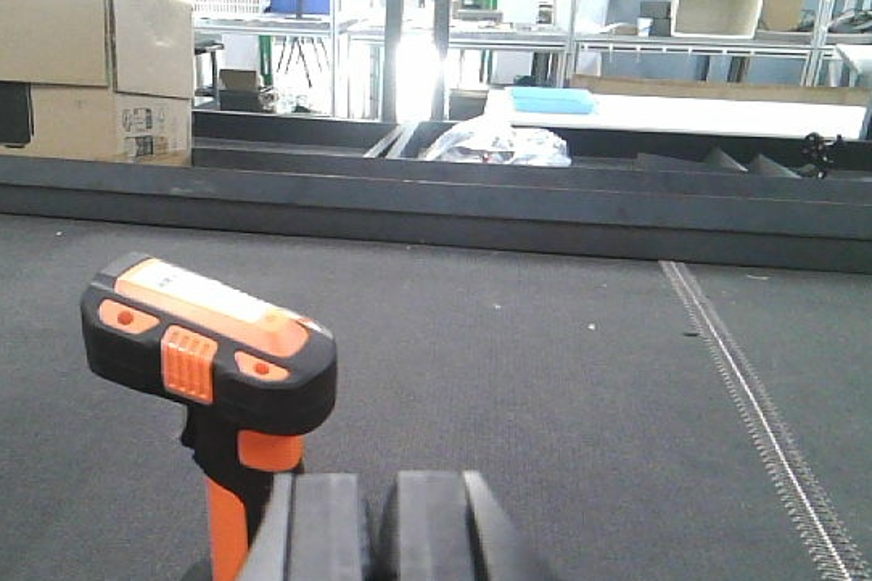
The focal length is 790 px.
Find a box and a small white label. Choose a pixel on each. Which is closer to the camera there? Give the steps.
Box: pixel (29, 63), depth ≈ 98.4 cm
Small white label: pixel (166, 279), depth ≈ 34.1 cm
Compare the depths: 34.1 < 98.4
Answer: small white label
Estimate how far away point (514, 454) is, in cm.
54.6
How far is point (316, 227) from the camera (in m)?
0.979
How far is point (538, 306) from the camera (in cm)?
79.4
